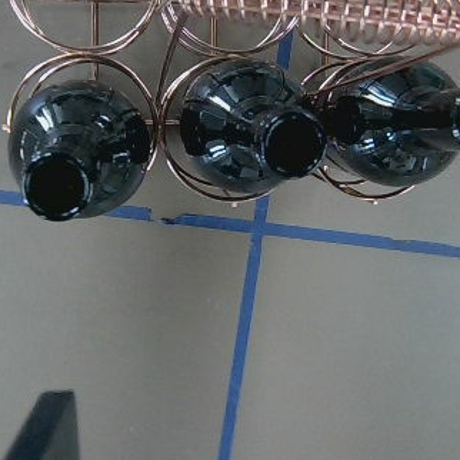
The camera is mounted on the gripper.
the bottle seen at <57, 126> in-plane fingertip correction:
4 in left, then 2 in up
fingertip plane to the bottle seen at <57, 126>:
6 in
